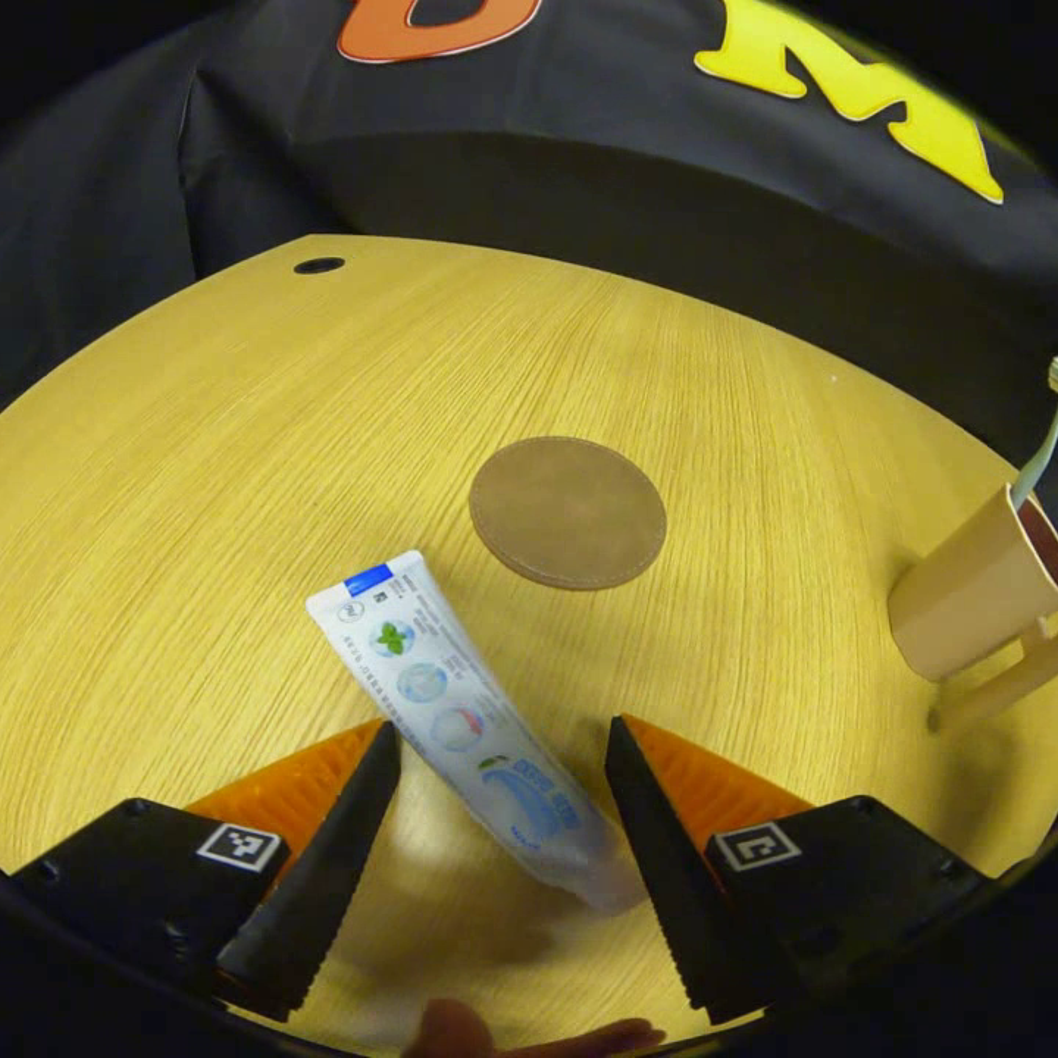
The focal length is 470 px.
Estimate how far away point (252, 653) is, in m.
0.160
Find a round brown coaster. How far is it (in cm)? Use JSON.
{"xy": [566, 501], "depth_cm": 21.9}
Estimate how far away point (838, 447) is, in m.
0.286
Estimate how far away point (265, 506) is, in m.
0.203
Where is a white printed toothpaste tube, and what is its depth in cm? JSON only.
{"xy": [435, 688], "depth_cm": 13.9}
